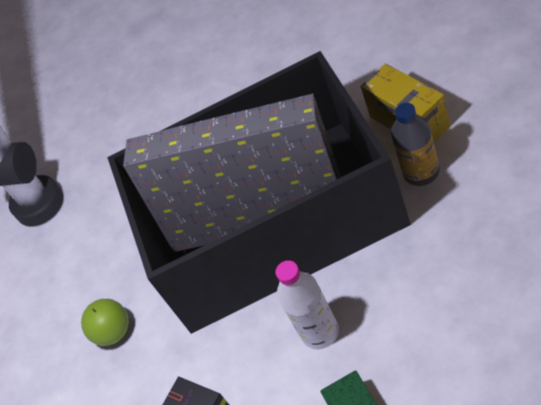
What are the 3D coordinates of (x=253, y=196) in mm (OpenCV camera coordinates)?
(-25, -10, 1315)

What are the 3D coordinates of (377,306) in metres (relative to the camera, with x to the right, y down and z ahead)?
(0.157, 0.153, 1.293)

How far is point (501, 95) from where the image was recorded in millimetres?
1451

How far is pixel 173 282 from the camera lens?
1.254 meters

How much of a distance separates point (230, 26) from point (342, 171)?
469mm

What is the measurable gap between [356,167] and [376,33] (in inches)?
12.32

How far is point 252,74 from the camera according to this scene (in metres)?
1.654

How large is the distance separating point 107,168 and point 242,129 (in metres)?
0.468

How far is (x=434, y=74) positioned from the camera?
4.988 feet

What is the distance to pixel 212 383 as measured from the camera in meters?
1.300

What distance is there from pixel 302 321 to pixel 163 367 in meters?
0.259

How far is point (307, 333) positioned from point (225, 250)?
0.540 feet

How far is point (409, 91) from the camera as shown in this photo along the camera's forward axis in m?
1.406

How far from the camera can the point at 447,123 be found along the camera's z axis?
4.704 ft

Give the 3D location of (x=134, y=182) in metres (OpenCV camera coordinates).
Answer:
(-0.200, -0.030, 1.286)

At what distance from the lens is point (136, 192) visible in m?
1.443

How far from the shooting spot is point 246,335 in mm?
1330

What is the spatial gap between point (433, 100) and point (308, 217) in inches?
11.74
